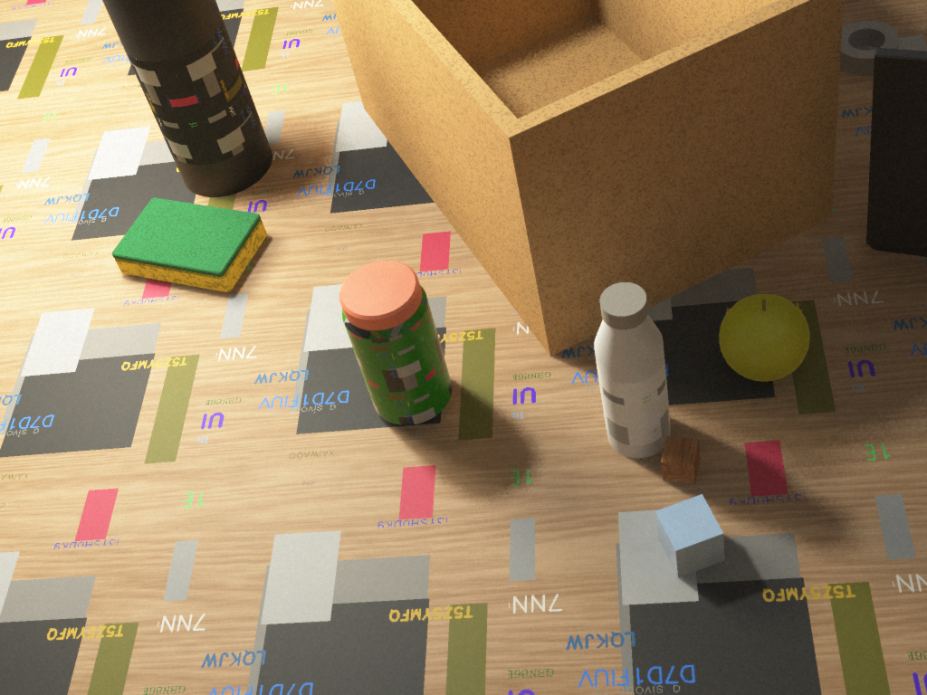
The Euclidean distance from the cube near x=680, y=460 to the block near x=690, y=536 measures 6.9 centimeters.
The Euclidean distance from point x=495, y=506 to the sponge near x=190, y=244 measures 38.7 centimeters.
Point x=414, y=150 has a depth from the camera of 111.5 centimeters.
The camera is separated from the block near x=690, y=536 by 82.9 centimeters.
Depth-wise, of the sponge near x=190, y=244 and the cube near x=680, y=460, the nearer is the cube.
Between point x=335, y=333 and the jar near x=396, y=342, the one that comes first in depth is the jar near x=396, y=342.
